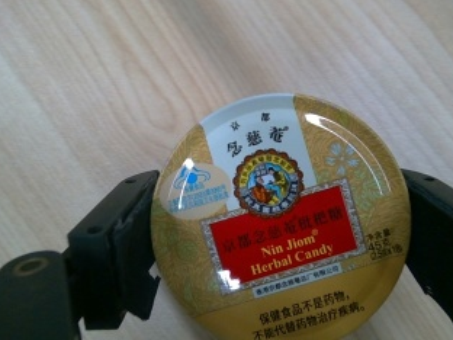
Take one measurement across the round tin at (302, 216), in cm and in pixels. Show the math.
True size ~ 6.5 cm
Edges: (151, 219), (409, 214)
Apparent size = sqrt((409 - 151)**2 + (219 - 214)**2) = 258 px
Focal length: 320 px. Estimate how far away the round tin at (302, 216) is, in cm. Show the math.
Distance = focal length * true size / apparent size = 320 * 6.5 / 258 = 8.1 cm
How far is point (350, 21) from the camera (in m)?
0.12
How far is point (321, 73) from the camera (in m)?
0.12
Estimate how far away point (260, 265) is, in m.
0.08
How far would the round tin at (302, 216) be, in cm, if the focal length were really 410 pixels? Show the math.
Distance = focal length * true size / apparent size = 410 * 6.5 / 258 = 10.3 cm
